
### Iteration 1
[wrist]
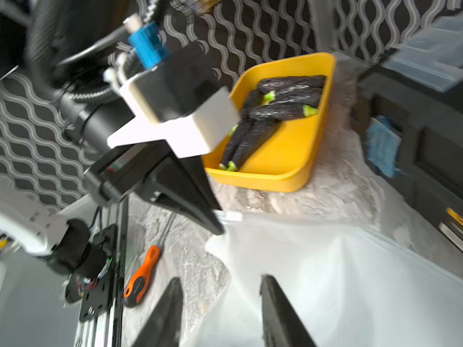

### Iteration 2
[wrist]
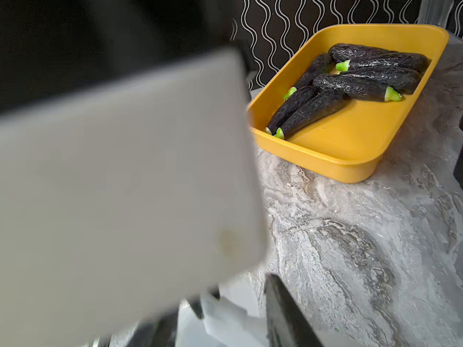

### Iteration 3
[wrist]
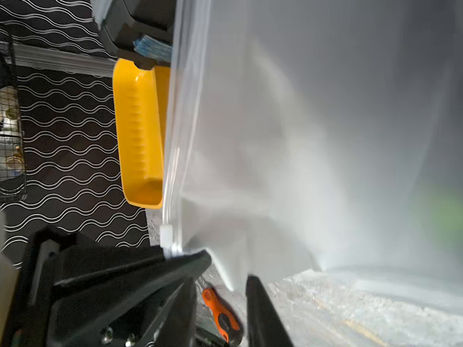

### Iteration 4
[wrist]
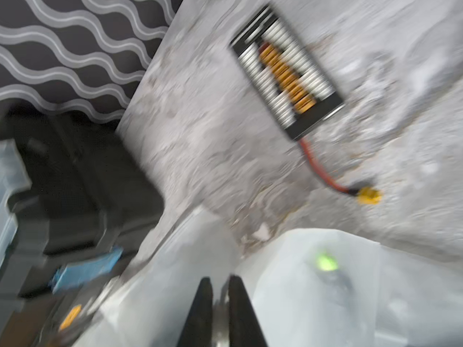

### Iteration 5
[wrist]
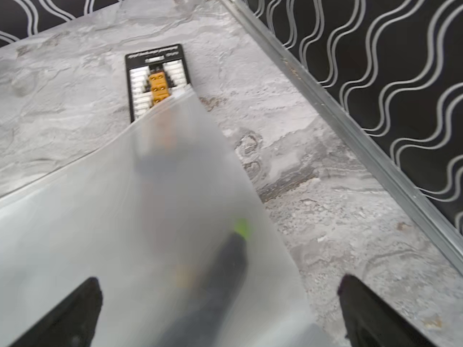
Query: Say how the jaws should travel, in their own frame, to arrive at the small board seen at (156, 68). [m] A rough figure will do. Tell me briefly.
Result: Estimate: 0.08 m left, 0.05 m up and 0.22 m forward.
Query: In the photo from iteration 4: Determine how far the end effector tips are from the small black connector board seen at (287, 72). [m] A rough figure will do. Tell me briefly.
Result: 0.24 m from the fingertips.
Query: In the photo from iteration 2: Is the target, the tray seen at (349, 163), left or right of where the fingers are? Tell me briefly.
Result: right
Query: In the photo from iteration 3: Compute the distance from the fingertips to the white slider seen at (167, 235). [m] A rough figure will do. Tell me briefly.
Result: About 0.05 m.
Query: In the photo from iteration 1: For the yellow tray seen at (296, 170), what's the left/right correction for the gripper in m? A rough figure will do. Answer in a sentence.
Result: It's 0.12 m right.
